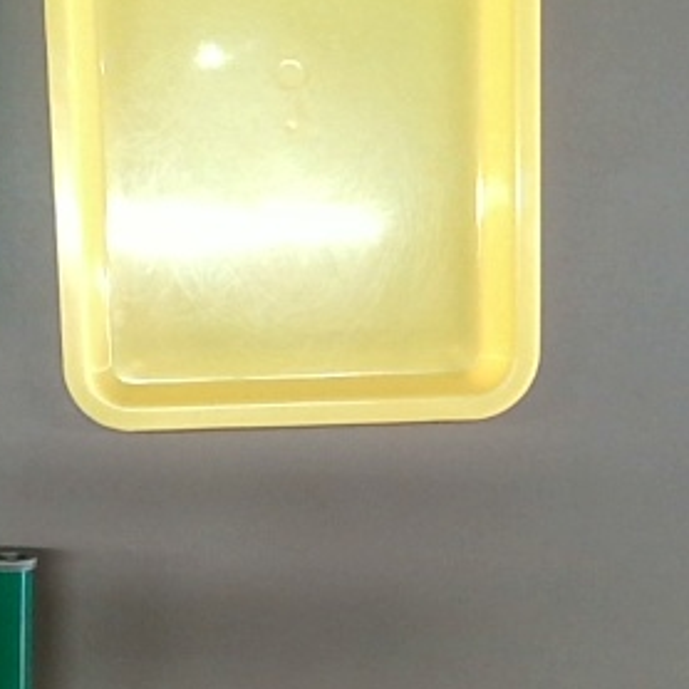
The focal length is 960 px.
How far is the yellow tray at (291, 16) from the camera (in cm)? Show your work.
Physical span ≈ 26.2 cm
Edge pixels: (53, 131), (536, 131)
Span in the image = 536 − 53 = 483 px
Depth = focal length × physical span / span in the image = 960 × 26.2 / 483 = 52.1 cm
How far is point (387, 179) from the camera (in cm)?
54.4
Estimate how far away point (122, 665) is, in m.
0.576
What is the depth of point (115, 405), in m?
0.533
